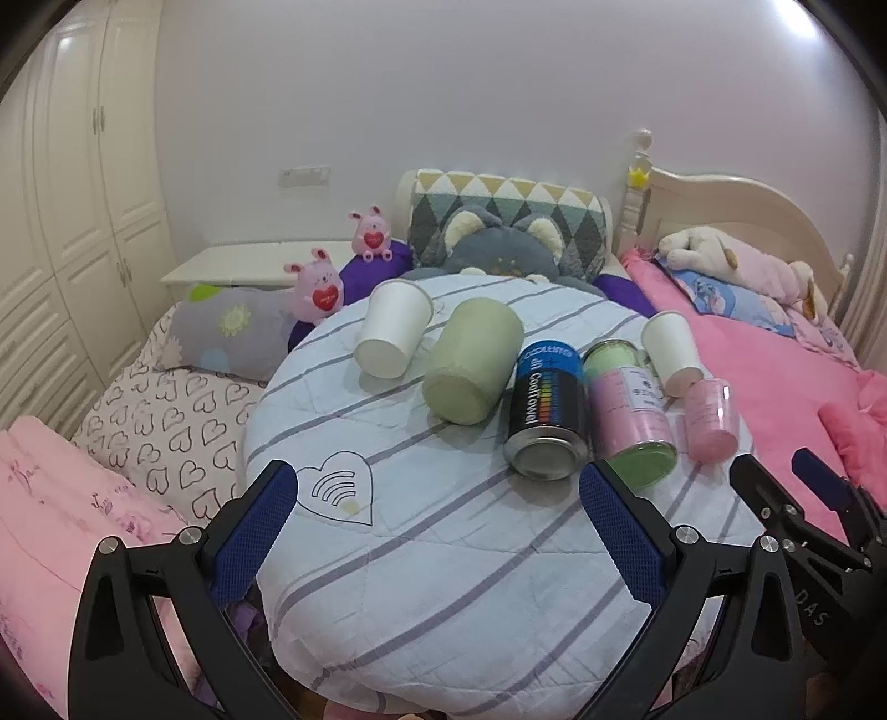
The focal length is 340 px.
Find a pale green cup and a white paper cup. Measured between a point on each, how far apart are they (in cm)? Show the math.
Pale green cup: pixel (473, 360), depth ≈ 26.5 cm
White paper cup: pixel (392, 328), depth ≈ 31.0 cm
Offset in the image plane ≈ 7.4 cm
Depth offset = 31.0 − 26.5 = 4.5 cm
Total distance = √(offset in the image plane² + depth offset²) = √(7.4² + 4.5²) = 8.7 cm
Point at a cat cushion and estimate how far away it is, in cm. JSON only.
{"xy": [502, 244], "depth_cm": 90.8}
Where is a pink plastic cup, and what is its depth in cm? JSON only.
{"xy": [708, 420], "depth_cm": 23.2}
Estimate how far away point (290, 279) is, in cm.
106.6
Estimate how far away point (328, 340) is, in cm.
37.1
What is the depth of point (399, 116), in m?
0.982
